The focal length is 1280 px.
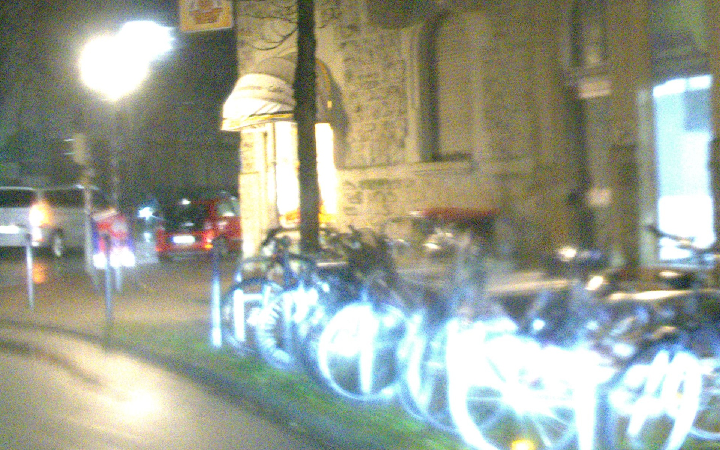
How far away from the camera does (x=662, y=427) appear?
6.19m

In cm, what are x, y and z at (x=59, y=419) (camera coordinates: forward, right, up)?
(920, -213, -141)

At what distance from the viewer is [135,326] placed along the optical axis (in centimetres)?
1432

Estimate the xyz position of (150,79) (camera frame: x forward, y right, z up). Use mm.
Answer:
(60646, -9753, 6592)

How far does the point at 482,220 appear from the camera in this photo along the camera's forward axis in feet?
50.1

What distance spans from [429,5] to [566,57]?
2.85 m

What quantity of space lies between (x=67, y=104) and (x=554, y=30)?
59.2 meters

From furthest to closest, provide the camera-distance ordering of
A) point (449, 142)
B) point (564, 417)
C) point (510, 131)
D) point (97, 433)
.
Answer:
point (449, 142)
point (510, 131)
point (97, 433)
point (564, 417)

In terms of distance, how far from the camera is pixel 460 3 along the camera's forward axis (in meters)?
16.2

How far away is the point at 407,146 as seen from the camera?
59.8 feet

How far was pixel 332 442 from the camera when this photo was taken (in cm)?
819

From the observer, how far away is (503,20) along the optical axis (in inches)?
645

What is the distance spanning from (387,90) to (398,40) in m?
0.74

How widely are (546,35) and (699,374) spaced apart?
9.97 m

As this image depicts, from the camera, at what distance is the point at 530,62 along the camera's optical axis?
16.0 meters

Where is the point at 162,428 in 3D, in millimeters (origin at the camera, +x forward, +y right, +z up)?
(8613, -1306, -1382)

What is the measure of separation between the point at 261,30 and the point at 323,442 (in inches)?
540

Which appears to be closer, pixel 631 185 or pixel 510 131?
pixel 631 185

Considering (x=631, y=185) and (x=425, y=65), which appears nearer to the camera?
(x=631, y=185)

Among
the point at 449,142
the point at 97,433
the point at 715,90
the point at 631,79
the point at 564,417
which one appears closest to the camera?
the point at 564,417

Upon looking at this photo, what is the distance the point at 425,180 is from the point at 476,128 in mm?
1149

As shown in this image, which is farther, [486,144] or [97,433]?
[486,144]

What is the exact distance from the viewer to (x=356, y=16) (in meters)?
19.2
